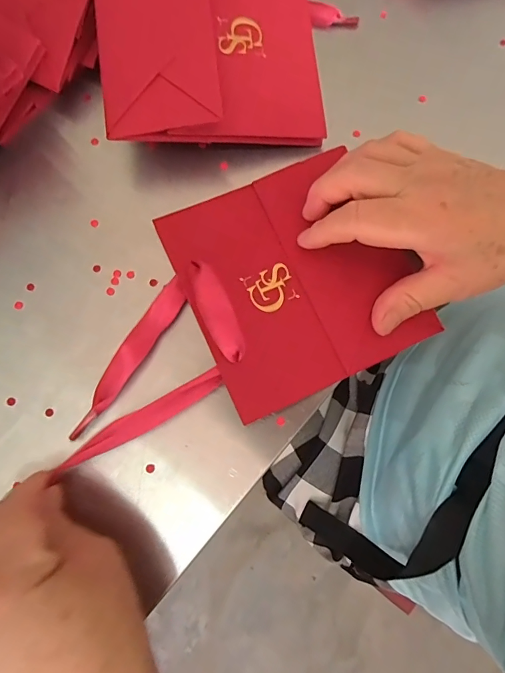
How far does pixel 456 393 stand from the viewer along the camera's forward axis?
10.98 inches

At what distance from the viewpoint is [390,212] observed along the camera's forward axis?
0.212 meters

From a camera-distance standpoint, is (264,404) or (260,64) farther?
(260,64)

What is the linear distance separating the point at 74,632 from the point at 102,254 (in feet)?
0.653

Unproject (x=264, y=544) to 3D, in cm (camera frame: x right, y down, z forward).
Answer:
(2.9, 49.3, 93.6)

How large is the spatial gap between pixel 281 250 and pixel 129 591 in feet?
0.668

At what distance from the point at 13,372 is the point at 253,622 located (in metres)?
0.965

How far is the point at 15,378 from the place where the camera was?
0.793 feet

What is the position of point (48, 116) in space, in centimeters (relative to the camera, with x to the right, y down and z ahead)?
(-13.8, -14.9, 26.9)

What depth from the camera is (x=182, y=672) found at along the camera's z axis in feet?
2.898

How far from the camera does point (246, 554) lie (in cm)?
93.5

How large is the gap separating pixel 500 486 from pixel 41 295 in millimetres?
305

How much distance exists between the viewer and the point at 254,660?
91.3 cm

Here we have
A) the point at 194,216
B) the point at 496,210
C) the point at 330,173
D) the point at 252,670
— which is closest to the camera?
the point at 496,210

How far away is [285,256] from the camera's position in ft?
0.836

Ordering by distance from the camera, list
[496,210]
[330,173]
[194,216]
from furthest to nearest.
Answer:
[194,216], [330,173], [496,210]

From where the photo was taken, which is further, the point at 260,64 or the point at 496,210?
the point at 260,64

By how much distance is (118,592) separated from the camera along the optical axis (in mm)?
179

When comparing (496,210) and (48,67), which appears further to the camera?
(48,67)

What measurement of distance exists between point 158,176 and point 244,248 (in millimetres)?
77

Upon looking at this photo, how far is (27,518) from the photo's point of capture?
0.594ft

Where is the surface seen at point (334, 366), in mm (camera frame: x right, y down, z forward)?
(50, 18, 240)

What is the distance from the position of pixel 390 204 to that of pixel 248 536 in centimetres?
89.0
